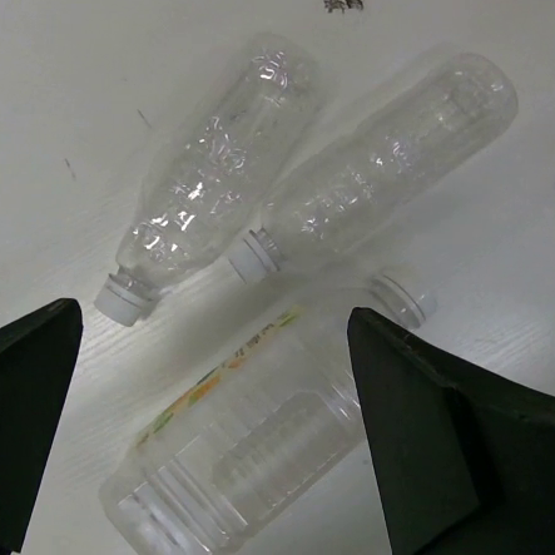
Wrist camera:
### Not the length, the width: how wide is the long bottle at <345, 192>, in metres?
0.063 metres

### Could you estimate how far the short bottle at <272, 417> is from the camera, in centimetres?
27.2 centimetres

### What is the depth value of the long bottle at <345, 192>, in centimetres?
35.8 centimetres

